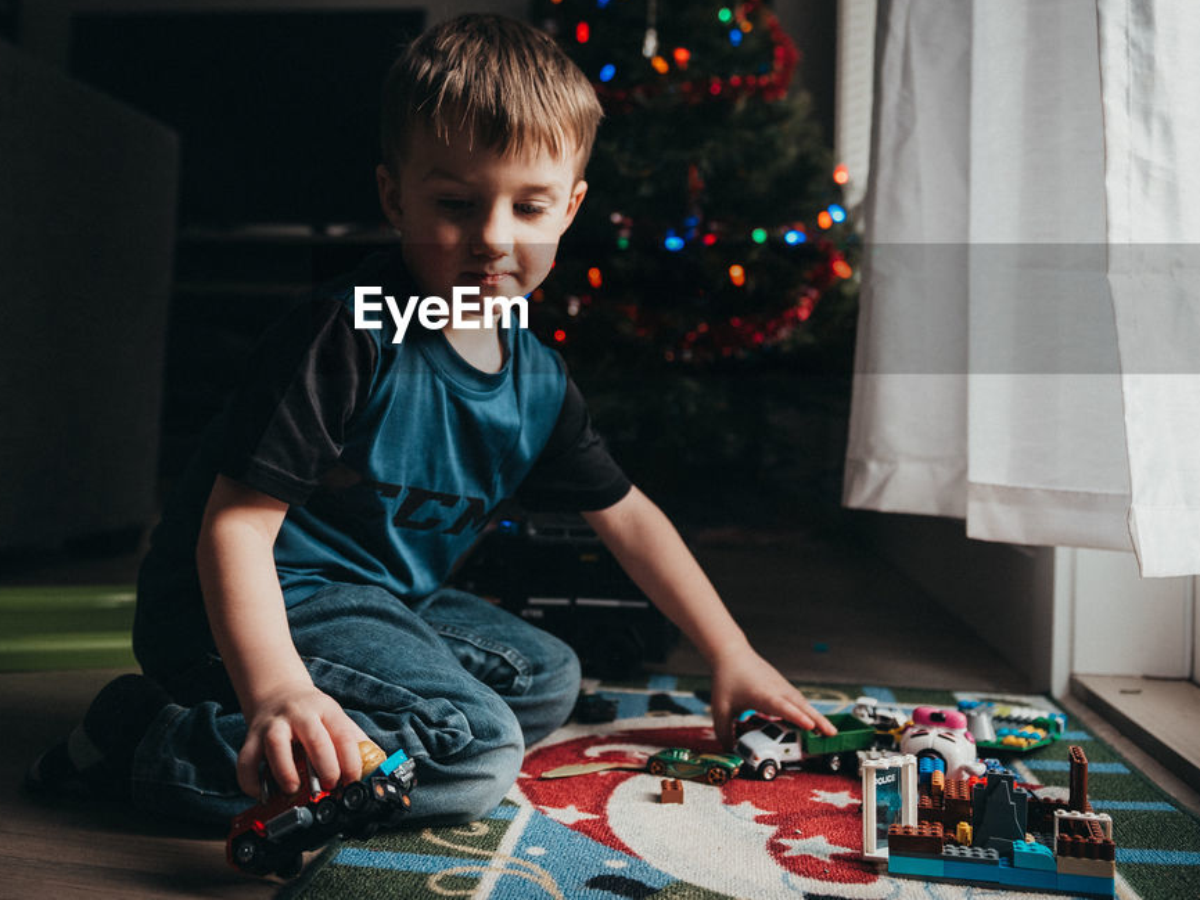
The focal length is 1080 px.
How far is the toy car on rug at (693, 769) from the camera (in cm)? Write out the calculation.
Edges: (647, 759), (739, 772)
True size ≈ 6.9 cm
Size in the image = √((739 - 647)² + (772 - 759)²) = 93 px
Distance = focal length · true size / size in the image = 1080 · 6.9 / 93 = 80.1 cm
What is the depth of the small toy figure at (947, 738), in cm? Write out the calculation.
Edges: (899, 744), (976, 744)
True size ≈ 5.5 cm
Size in the image = 976 - 899 = 77 px
Distance = focal length · true size / size in the image = 1080 · 5.5 / 77 = 77.1 cm
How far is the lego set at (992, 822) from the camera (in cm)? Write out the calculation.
Edges: (888, 829), (1113, 829)
True size ≈ 13.2 cm
Size in the image = 1113 - 888 = 225 px
Distance = focal length · true size / size in the image = 1080 · 13.2 / 225 = 63.4 cm
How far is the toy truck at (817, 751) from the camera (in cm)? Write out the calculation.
Edges: (734, 744), (900, 730)
True size ≈ 12.7 cm
Size in the image = √((900 - 734)² + (744 - 730)²) = 167 px
Distance = focal length · true size / size in the image = 1080 · 12.7 / 167 = 82.1 cm
